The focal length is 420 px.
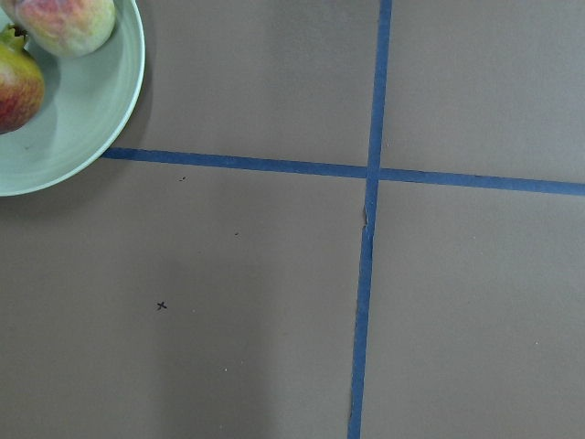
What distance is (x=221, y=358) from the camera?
1.153ft

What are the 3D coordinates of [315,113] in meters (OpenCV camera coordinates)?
(0.019, -0.089, 0.361)

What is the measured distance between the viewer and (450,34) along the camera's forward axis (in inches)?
14.33

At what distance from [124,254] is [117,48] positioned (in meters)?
0.172

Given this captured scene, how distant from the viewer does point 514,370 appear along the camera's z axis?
0.348 meters

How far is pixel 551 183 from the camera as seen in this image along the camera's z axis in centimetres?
35.6

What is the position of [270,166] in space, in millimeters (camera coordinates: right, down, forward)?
(-20, -44, 359)

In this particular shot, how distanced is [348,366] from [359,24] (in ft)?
0.954

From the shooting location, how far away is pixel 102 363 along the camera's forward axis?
352 mm

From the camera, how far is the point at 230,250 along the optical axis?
35.6cm

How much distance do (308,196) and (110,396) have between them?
23.5 centimetres

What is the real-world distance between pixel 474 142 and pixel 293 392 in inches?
10.20

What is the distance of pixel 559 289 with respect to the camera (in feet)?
1.151

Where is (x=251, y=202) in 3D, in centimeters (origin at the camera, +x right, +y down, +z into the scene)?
(-3.5, -1.3, 35.8)

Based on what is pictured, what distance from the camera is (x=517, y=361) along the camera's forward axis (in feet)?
1.142

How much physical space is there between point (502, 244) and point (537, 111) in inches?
4.66

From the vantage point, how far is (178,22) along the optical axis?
36.6cm

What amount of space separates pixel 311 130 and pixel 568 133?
0.218 m
